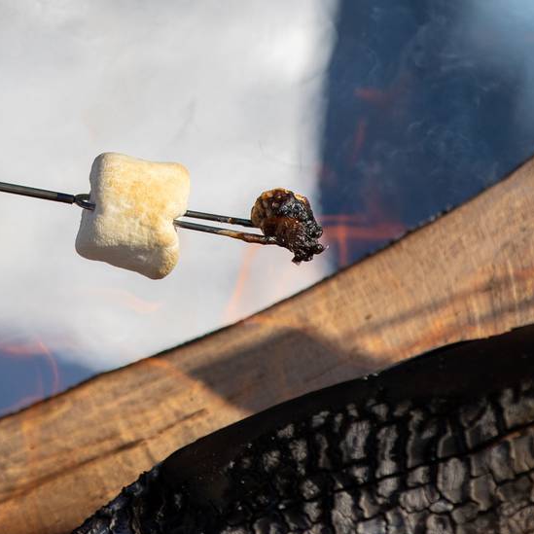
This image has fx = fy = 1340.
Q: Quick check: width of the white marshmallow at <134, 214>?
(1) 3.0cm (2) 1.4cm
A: 1
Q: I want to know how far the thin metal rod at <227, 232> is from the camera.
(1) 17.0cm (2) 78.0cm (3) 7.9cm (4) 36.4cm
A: 4
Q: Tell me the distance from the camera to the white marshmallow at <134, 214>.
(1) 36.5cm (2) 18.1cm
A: 1
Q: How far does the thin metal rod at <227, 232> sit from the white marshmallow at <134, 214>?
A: 2.6cm
